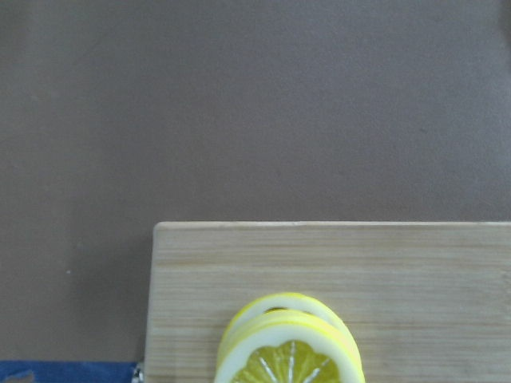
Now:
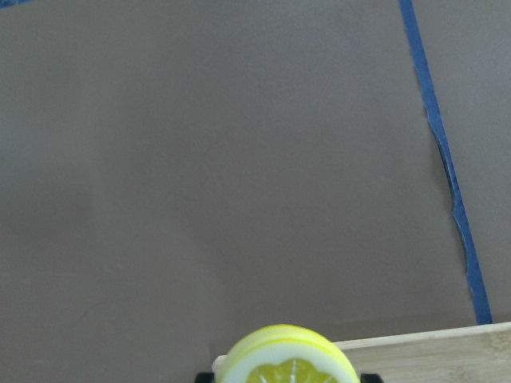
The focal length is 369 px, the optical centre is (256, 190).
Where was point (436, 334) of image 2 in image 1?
[486, 222]
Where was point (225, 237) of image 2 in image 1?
[204, 74]
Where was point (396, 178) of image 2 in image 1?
[448, 26]
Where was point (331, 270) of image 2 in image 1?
[344, 133]
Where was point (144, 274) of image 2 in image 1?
[84, 109]
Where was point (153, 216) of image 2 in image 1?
[111, 38]
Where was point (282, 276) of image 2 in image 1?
[275, 133]
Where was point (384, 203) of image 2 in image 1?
[428, 56]
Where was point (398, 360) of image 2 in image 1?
[428, 250]
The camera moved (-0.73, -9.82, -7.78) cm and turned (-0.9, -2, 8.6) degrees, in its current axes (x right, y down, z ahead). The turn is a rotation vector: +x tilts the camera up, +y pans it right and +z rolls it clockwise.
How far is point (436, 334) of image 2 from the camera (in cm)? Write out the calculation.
Match in image 1: (486, 222)
Lens distortion: small
With the camera's turn undone = (486, 222) rotated by (0.9, 2, -8.6) degrees = (506, 180)
Shift in y = 180 - 334 = -154 px
Pixels from centre = 180 - 190 = -10 px
Depth = (focal length × move down - pixels from centre × move ahead) / shift = (369 × (-9.82) - (-10) × (-7.78)) / (-154) = (-3623.58 - 77.8) / (-154) = -3701.38 / (-154) = 24.0 cm
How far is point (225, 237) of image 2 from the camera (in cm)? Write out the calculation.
Match in image 1: (204, 74)
Lens distortion: small
With the camera's turn undone = (204, 74) rotated by (0.9, 2, -8.6) degrees = (200, 76)
Shift in y = 76 - 237 = -161 px
Pixels from centre = 76 - 190 = -114 px
Depth = (focal length × move down - pixels from centre × move ahead) / shift = (369 × (-9.82) - (-114) × (-7.78)) / (-161) = (-3623.58 - 886.92) / (-161) = -4510.5 / (-161) = 28.0 cm
